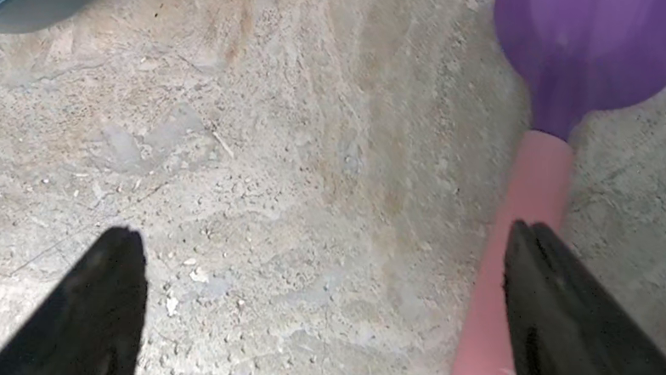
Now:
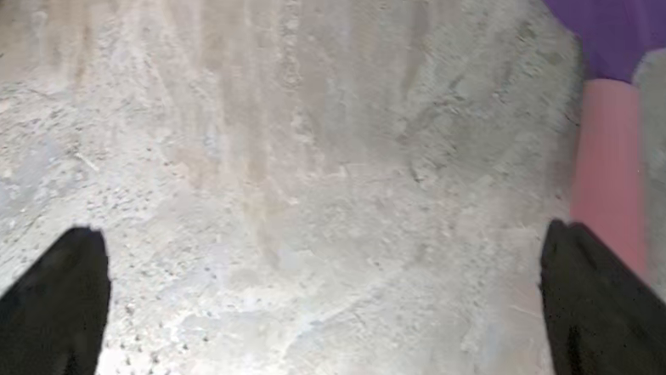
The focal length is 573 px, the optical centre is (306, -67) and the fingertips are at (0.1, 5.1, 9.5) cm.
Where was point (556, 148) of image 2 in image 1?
out of view
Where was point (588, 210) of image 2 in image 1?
out of view
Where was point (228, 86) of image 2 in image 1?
[377, 109]
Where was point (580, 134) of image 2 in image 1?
out of view
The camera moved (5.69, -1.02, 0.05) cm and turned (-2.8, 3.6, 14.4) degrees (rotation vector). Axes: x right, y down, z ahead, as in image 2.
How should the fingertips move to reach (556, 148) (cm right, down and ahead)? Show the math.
Match in image 1: out of view, so can't triangulate
Depth ~ 20.4 cm
Right of the camera ~ 8.9 cm
Down from the camera ~ 7.1 cm
From the fingertips = (right, down, depth) - fingertips = (8.9, 7.1, 20.4) - (0.1, 5.1, 9.5) = (8.8, 2.0, 10.9) cm
Would closing now pinch that exact spot? no
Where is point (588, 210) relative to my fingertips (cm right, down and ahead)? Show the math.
Match in image 1: out of view, so can't triangulate
Depth ~ 18.2 cm
Right of the camera ~ 8.9 cm
Down from the camera ~ 8.2 cm
From the fingertips = (right, down, depth) - fingertips = (8.9, 8.2, 18.2) - (0.1, 5.1, 9.5) = (8.8, 3.1, 8.7) cm
Would closing now pinch that exact spot? no
